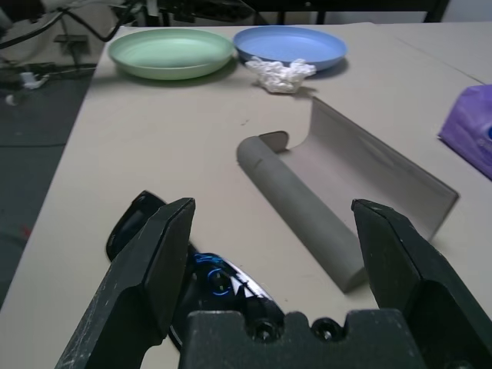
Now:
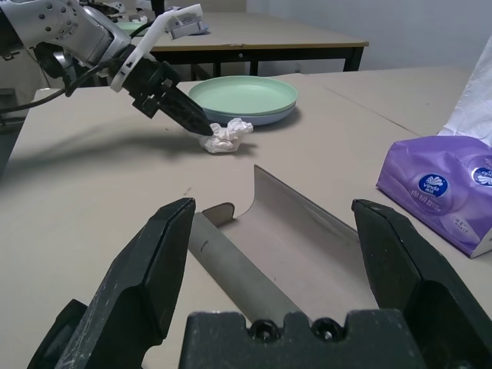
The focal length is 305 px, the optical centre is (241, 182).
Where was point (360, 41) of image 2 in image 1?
out of view
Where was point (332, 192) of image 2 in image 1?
[389, 137]
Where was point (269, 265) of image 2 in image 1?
[317, 191]
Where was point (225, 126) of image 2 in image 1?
[288, 66]
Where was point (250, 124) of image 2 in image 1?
[313, 67]
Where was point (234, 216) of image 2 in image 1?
[288, 147]
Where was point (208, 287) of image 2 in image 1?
[259, 200]
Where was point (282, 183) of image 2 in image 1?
[339, 115]
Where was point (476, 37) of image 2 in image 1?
out of view
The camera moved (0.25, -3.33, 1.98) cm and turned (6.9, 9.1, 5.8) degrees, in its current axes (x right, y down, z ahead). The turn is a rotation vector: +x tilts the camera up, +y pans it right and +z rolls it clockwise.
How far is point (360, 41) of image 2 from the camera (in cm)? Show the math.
Same point in image 1: out of view, so can't triangulate
Depth by eye ~ 131.9 cm
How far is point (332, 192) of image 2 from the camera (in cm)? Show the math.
Same point in image 1: (389, 137)
Lens distortion: small
With the camera's turn undone = (389, 137) rotated by (-6.9, -9.1, -5.8) degrees = (329, 164)
Disparity in y = 164 - 192 = -28 px
Pixels from centre = 164 - 182 = -18 px
Depth = (focal length * move down - pixels from centre * move ahead) / disparity = (305 * (-3.33) - (-18) * 1.98) / (-28) = (-1015.65 - (-35.64)) / (-28) = -980.01 / (-28) = 35.0 cm
